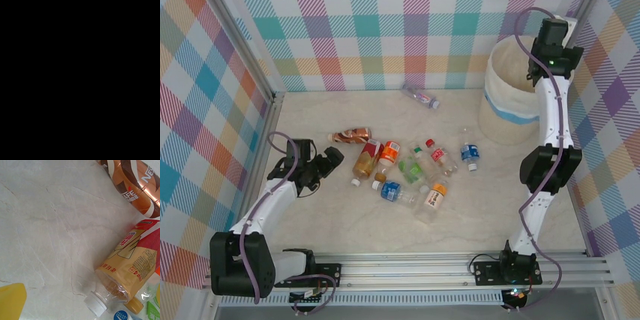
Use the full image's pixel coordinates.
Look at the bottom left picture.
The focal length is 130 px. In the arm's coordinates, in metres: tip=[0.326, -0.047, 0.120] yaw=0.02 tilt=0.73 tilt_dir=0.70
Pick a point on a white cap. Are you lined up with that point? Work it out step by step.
White cap: at (95, 305)
Going straight down, the gripper lands at: (48, 265)
Offset right in the image ≈ 0.047 m
Offset up in the image ≈ -0.050 m
Image right, in the arm's axes = (cos(yaw), sin(yaw)) = (cos(0.02), sin(0.02)) = (1.000, 0.020)
Image up, in the arm's axes = (-sin(yaw), cos(yaw)) = (-0.020, 1.000)
Move = offset right * image right + offset up * image up = 0.047 * (1.000, 0.020) + (-0.050) * (-0.020, 1.000) = (0.048, -0.049) m
Target = tip + move = (0.326, -0.047) + (0.048, -0.049) = (0.374, -0.096) m
Distance to move = sqrt(0.048^2 + (-0.049)^2) = 0.069 m
Lined up (within 0.02 m)? 0.069 >= 0.02, so no
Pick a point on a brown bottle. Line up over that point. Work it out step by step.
Brown bottle: at (138, 183)
Going straight down, the gripper lands at: (48, 265)
Offset right in the image ≈ 0.118 m
Offset up in the image ≈ 0.117 m
Image right, in the arm's axes = (cos(yaw), sin(yaw)) = (cos(0.02), sin(0.02)) = (1.000, 0.020)
Image up, in the arm's axes = (-sin(yaw), cos(yaw)) = (-0.020, 1.000)
Move = offset right * image right + offset up * image up = 0.118 * (1.000, 0.020) + 0.117 * (-0.020, 1.000) = (0.116, 0.119) m
Target = tip + move = (0.326, -0.047) + (0.116, 0.119) = (0.442, 0.072) m
Distance to move = sqrt(0.116^2 + 0.119^2) = 0.166 m
Lined up already (within 0.02 m)? 0.166 >= 0.02, so no
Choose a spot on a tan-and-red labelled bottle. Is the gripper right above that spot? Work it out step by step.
Tan-and-red labelled bottle: at (135, 260)
Going straight down, the gripper lands at: (48, 265)
Offset right in the image ≈ 0.103 m
Offset up in the image ≈ 0.005 m
Image right, in the arm's axes = (cos(yaw), sin(yaw)) = (cos(0.02), sin(0.02)) = (1.000, 0.020)
Image up, in the arm's axes = (-sin(yaw), cos(yaw)) = (-0.020, 1.000)
Move = offset right * image right + offset up * image up = 0.103 * (1.000, 0.020) + 0.005 * (-0.020, 1.000) = (0.103, 0.007) m
Target = tip + move = (0.326, -0.047) + (0.103, 0.007) = (0.429, -0.040) m
Distance to move = sqrt(0.103^2 + 0.007^2) = 0.103 m
Lined up (within 0.02 m)? 0.103 >= 0.02, so no
